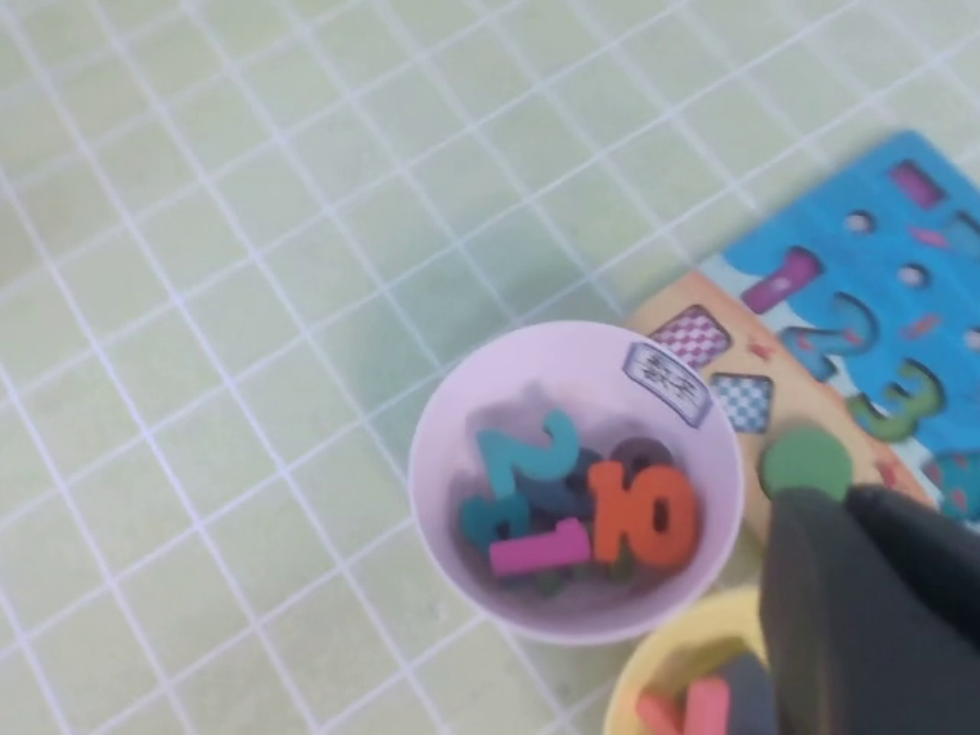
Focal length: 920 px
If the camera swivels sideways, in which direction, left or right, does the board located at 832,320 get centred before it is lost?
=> right
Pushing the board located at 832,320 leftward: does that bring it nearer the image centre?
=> yes
